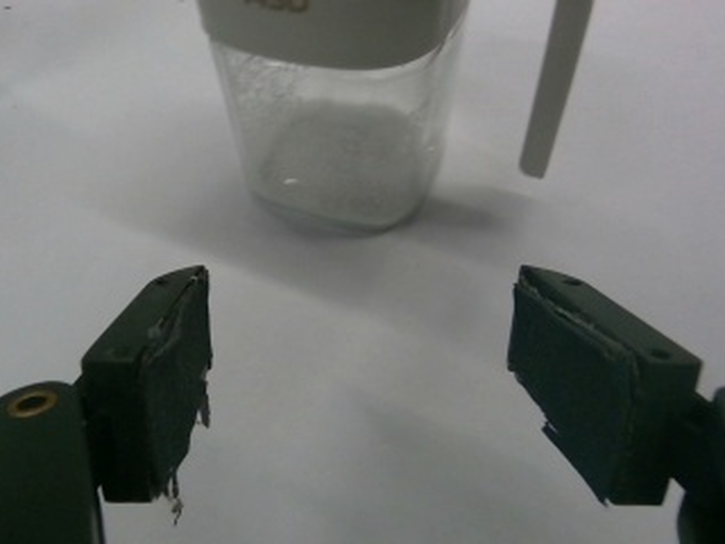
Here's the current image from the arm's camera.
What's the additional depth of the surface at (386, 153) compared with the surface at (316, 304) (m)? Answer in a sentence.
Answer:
From the camera, the surface at (386, 153) is more distant than the surface at (316, 304) by 0.042 meters.
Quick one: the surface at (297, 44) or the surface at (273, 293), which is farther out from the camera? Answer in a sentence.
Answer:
Between the surface at (273, 293) and the surface at (297, 44), the object deeper in the scene is the surface at (273, 293).
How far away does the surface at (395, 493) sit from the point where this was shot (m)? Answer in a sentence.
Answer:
The scene depth at the surface at (395, 493) is 0.135 meters.
